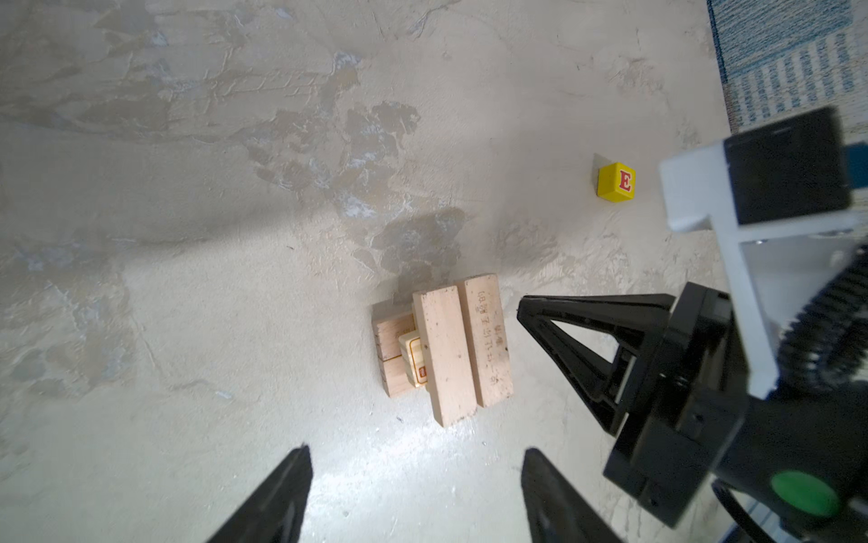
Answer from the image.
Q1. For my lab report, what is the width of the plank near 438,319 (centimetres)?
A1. The breadth of the plank near 438,319 is about 2.7 cm.

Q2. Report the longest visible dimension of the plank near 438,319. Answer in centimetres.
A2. The longest visible dimension of the plank near 438,319 is 7.4 cm.

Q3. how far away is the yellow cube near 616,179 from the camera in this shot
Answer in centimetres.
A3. The distance from the camera to the yellow cube near 616,179 is 30.0 cm.

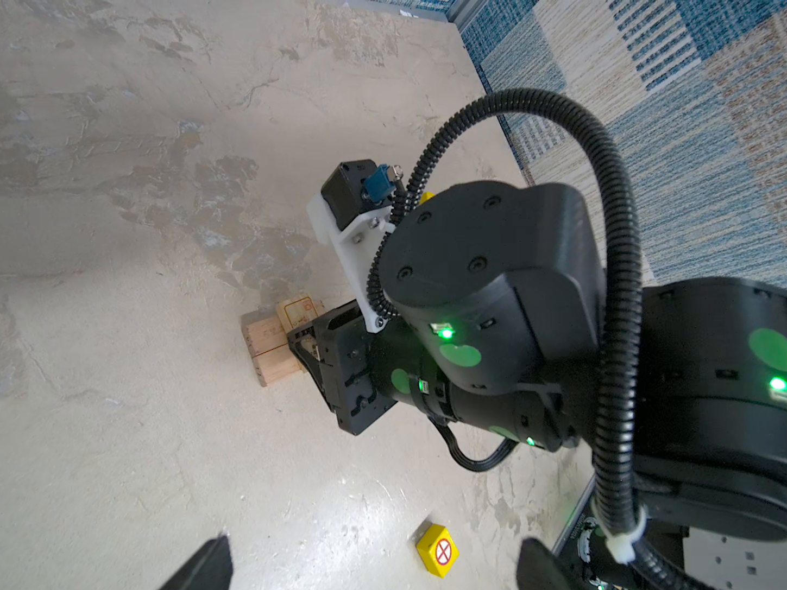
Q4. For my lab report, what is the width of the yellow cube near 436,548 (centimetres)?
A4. The breadth of the yellow cube near 436,548 is about 3.8 cm.

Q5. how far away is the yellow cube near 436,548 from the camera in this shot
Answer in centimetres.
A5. The distance from the camera to the yellow cube near 436,548 is 34.2 cm.

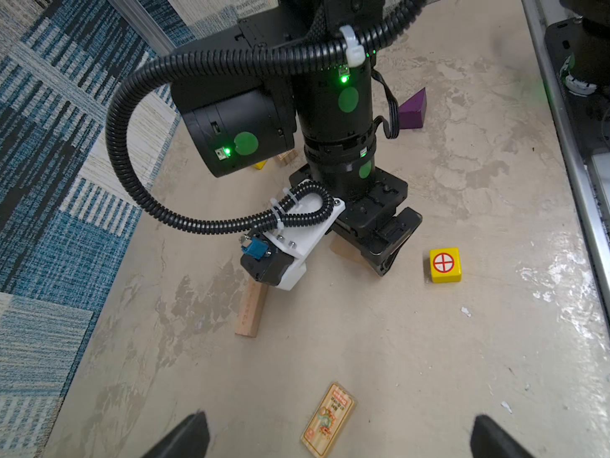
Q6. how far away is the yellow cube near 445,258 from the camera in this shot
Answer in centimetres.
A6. The distance from the camera to the yellow cube near 445,258 is 29.3 cm.

